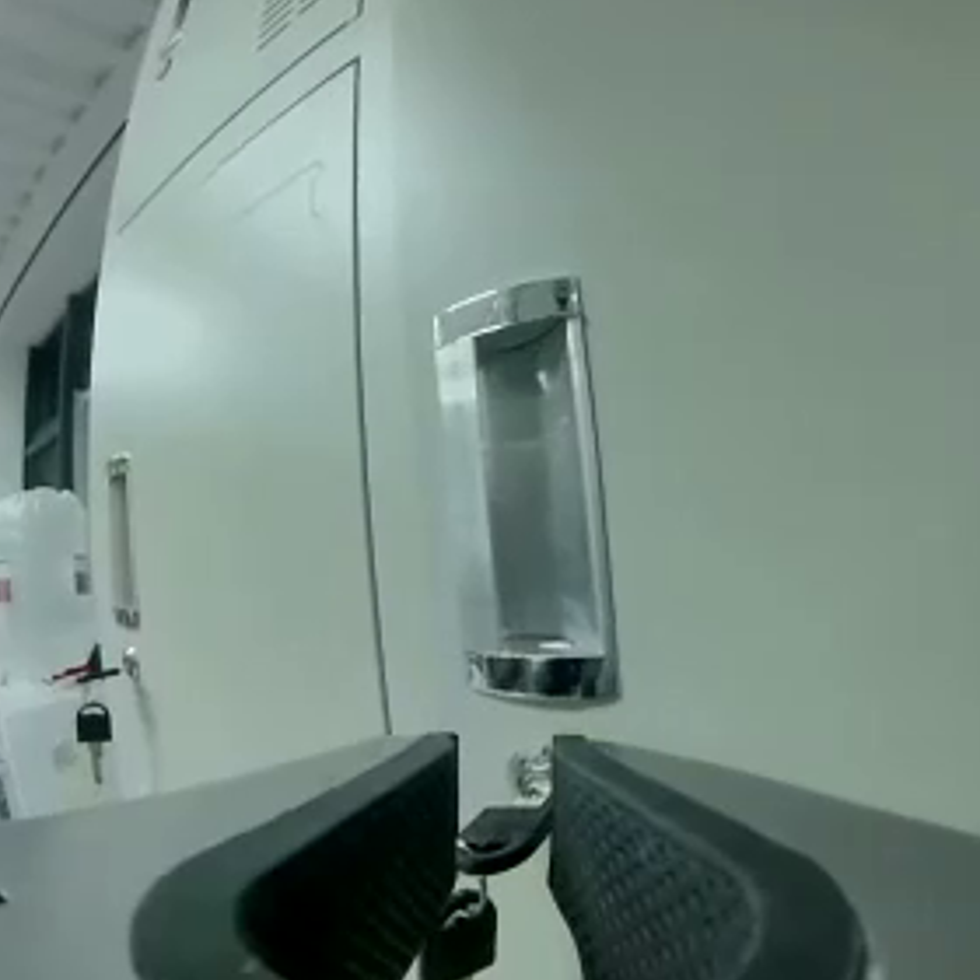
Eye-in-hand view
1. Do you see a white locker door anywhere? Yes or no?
yes
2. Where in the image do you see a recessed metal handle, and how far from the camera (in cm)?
(530, 495), 14.3 centimetres
